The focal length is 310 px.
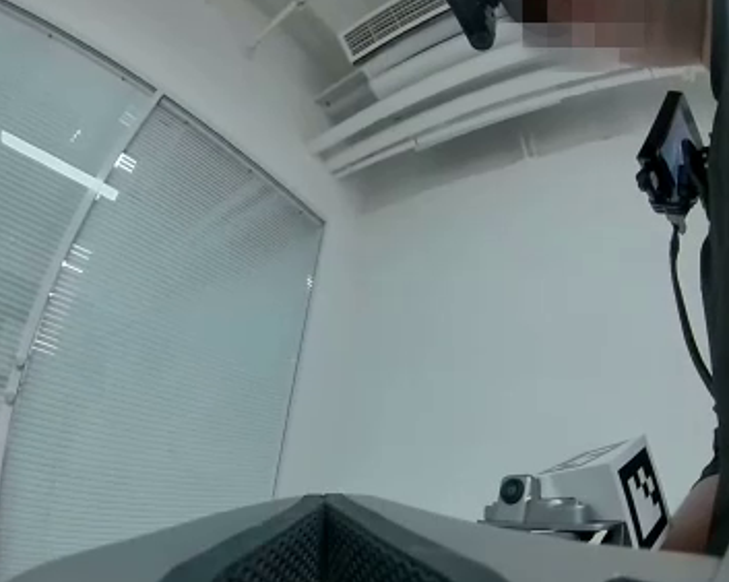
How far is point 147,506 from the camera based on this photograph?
78.2cm

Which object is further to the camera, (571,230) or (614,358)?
(571,230)

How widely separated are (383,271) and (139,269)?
1317mm

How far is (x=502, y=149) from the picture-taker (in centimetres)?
191.0

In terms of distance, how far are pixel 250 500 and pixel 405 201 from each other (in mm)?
1984

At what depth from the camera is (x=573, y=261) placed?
1365 mm

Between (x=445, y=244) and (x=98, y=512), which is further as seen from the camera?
(x=445, y=244)

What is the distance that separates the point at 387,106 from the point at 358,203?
2.492 ft

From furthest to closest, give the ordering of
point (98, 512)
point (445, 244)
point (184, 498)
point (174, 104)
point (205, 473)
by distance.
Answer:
point (445, 244) > point (174, 104) > point (205, 473) > point (184, 498) > point (98, 512)

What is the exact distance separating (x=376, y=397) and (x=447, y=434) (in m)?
0.407

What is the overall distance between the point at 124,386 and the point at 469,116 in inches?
84.77

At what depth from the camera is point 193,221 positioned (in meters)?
1.232

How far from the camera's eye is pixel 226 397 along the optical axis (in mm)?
1181

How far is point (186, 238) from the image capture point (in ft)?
3.919

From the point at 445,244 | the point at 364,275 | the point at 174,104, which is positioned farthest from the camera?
the point at 364,275

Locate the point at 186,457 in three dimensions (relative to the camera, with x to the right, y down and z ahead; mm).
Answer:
(-681, 629, 966)

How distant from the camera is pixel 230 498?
3.473ft

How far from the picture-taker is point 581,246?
137.6cm

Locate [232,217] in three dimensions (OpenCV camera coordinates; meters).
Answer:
(-0.620, -0.367, 1.413)

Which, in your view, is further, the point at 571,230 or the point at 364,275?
the point at 364,275

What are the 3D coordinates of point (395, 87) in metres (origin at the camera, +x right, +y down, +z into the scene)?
(0.195, -1.160, 1.679)

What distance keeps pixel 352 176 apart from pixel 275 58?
1.005 metres

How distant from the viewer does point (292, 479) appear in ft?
4.316
